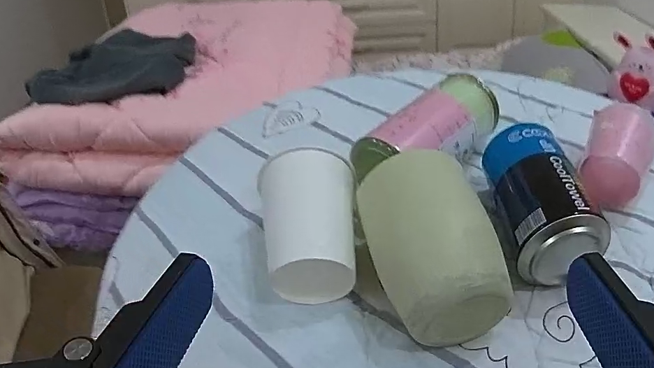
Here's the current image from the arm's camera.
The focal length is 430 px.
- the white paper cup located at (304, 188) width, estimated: 2.2 inches.
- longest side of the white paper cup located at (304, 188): 4.0 inches.
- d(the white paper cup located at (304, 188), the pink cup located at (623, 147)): 9.5 inches.
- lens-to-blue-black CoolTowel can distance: 9.6 inches.
